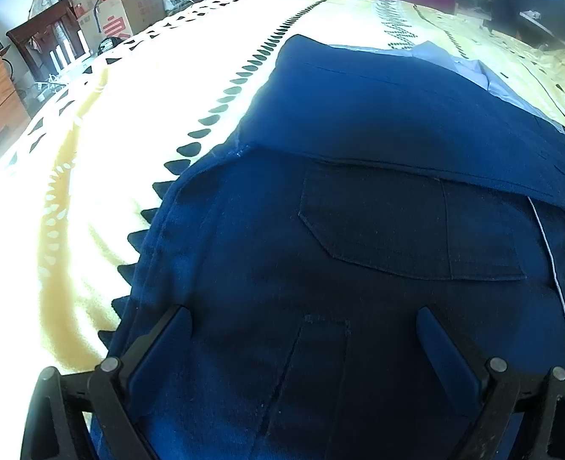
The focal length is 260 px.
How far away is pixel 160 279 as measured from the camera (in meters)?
0.114

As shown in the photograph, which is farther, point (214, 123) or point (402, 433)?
point (214, 123)

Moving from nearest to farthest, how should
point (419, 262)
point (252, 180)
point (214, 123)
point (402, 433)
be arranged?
point (402, 433), point (419, 262), point (252, 180), point (214, 123)

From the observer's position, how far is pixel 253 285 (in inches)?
4.36

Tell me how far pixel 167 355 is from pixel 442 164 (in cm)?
17.1

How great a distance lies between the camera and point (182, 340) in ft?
0.307

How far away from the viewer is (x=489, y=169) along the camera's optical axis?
129 millimetres

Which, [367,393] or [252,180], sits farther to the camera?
[252,180]

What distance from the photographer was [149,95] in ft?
0.720

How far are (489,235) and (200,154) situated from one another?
0.605 feet

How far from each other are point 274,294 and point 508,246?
13.4cm

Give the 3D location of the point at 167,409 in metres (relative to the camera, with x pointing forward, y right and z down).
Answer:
(0.084, -0.051, 0.075)

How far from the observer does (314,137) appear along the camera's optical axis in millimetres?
144

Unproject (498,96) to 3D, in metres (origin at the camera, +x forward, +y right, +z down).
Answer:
(0.211, 0.267, -0.174)

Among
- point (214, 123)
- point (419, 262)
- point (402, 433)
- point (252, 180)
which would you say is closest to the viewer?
point (402, 433)

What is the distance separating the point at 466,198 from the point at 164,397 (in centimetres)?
18.8

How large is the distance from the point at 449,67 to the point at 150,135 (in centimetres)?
34.2

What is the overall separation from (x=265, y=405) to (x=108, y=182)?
0.173 metres

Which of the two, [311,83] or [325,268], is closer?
[325,268]

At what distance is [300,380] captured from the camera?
89mm

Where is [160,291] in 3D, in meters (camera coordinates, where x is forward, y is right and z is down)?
(0.111, -0.058, 0.028)

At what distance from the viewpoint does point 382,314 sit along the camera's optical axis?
0.328 feet

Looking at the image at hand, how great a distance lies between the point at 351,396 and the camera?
0.084m
